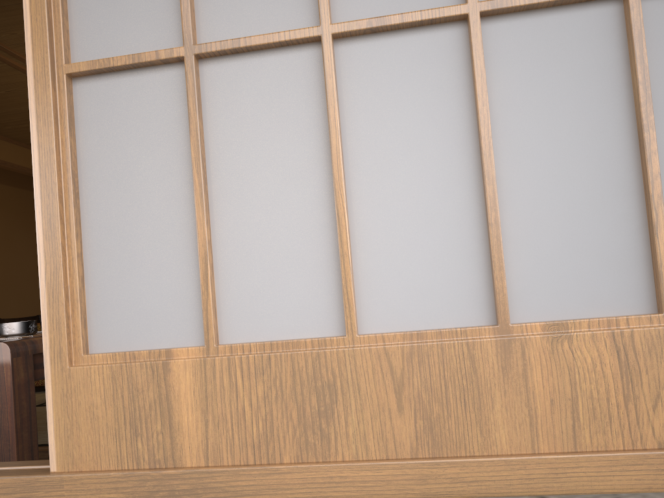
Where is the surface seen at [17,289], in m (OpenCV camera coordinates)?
(-4.07, 0.38, 7.44)

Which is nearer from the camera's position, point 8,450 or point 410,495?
point 410,495

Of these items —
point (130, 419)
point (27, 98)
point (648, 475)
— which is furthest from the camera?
point (27, 98)

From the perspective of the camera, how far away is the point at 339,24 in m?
0.53

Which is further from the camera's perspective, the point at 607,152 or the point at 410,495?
the point at 607,152

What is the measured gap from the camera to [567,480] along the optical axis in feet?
1.54

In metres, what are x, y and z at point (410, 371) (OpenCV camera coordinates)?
(0.07, 0.10, 0.50)

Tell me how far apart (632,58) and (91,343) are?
134 inches

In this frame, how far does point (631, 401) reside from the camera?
1.54 ft

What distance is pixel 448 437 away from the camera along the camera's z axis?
1.61ft

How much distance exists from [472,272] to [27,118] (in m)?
4.69

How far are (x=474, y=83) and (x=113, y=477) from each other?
0.48 meters

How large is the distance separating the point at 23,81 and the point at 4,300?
11.3 ft

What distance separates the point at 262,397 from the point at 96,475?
6.8 inches

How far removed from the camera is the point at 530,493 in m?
0.47

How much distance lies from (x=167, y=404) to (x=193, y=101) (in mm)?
285

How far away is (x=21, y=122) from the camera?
5840 mm

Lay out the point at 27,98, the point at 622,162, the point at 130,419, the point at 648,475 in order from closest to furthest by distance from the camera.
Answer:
the point at 648,475, the point at 130,419, the point at 622,162, the point at 27,98

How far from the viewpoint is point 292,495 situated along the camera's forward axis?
19.8 inches

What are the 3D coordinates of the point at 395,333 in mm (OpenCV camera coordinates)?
(57, 65, 509)

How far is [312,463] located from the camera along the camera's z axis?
1.65 ft

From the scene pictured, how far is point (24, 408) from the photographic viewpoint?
1.27 metres

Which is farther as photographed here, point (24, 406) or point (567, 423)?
point (24, 406)
